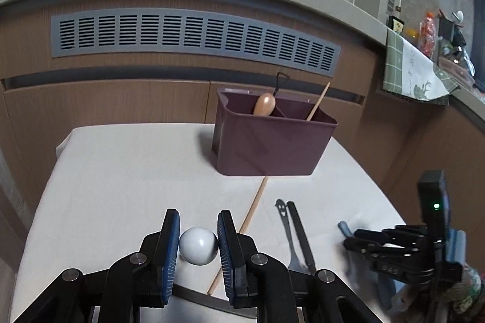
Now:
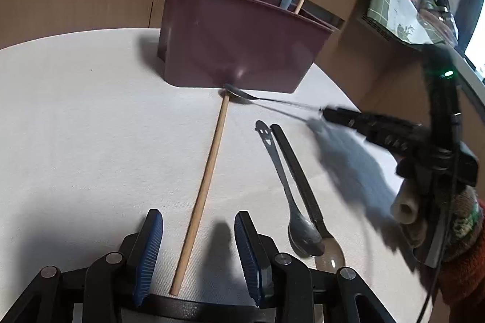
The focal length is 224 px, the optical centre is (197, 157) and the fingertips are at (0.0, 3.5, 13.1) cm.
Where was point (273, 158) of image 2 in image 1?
[285, 225]
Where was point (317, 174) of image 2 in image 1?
[318, 235]
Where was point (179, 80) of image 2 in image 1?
[227, 171]
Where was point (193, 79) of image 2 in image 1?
[236, 170]
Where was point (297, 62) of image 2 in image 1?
[311, 154]
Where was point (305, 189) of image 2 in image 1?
[304, 244]
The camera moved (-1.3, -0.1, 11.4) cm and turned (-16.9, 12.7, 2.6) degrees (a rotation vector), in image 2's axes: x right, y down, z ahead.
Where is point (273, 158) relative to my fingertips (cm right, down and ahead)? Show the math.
In image 1: (285, 225)
Lens distortion: too large to triangulate
Estimated depth ~ 19.0 cm
Right of the camera ~ 6.7 cm
Down from the camera ~ 0.1 cm
From the fingertips = (right, down, depth) - fingertips = (6.7, 0.1, 19.0) - (0.0, 3.5, 13.1) = (6.7, -3.4, 5.9) cm
Would the fingertips close on that exact spot? no
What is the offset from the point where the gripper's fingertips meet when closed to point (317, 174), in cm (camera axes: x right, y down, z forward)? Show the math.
In image 1: (318, 235)
Lens distortion: too large to triangulate
Estimated depth ~ 19.2 cm
Right of the camera ~ 11.5 cm
Down from the camera ~ 1.6 cm
From the fingertips = (right, down, depth) - fingertips = (11.5, 1.6, 19.2) - (0.0, 3.5, 13.1) = (11.5, -1.9, 6.1) cm
Would the fingertips close on that exact spot? no
